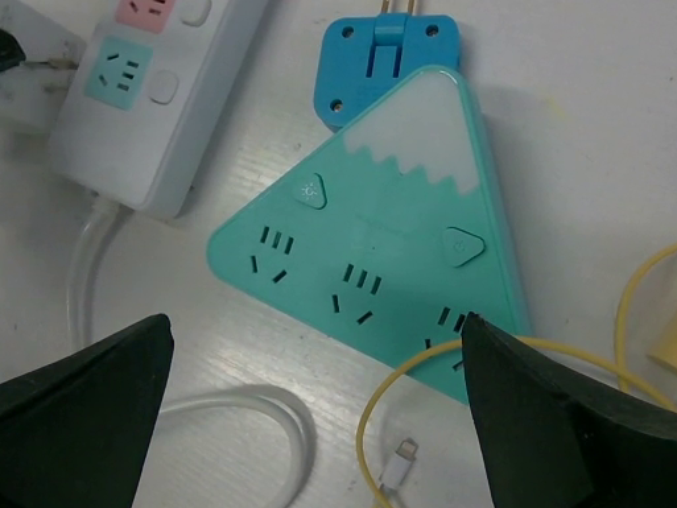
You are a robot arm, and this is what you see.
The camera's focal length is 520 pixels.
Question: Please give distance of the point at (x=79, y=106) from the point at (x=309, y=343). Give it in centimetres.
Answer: 17.4 cm

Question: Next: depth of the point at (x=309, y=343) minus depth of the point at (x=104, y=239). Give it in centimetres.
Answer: -4.5 cm

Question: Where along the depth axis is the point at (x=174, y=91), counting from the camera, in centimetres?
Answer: 25.4 cm

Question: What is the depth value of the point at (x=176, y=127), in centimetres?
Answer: 25.1 cm

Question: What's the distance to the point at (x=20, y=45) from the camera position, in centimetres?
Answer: 25.8 cm

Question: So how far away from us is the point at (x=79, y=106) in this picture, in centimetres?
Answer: 27.2 cm

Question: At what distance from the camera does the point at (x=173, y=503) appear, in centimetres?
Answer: 26.1 cm

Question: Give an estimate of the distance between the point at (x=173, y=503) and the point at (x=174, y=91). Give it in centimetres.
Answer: 20.8 cm

